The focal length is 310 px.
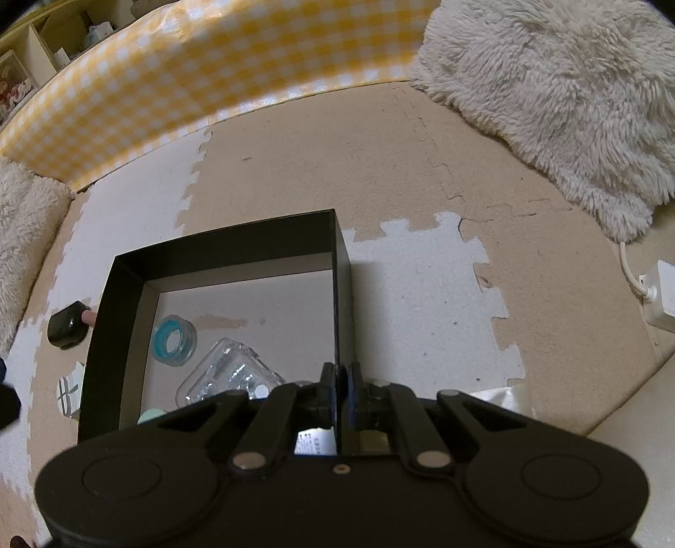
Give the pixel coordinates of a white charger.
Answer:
(314, 443)

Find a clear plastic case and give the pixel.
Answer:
(227, 376)

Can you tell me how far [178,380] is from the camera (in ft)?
0.742

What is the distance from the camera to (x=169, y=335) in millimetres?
247

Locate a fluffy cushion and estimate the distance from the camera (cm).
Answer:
(548, 96), 19.1 cm

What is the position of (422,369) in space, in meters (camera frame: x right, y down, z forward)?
(0.052, 0.053, 0.204)

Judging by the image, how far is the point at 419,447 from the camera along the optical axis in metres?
0.057

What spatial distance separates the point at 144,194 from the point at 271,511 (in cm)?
46.5

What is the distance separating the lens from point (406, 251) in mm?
248

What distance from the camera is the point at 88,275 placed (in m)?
0.320

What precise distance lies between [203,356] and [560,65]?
1.284 feet

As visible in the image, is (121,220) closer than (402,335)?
No

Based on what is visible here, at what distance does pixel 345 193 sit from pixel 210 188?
17.0 centimetres

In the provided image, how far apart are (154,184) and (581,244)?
1.725ft

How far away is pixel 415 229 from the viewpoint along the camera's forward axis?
25.7 cm

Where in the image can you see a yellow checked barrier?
(190, 76)

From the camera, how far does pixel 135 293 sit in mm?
238

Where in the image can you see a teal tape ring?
(173, 339)

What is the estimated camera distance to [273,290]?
249 millimetres

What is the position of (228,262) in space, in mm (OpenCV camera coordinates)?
(-91, -23, 234)

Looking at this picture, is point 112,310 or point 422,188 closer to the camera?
point 112,310

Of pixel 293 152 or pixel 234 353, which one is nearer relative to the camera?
pixel 234 353

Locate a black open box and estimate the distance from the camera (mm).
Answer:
[227,240], 212 mm
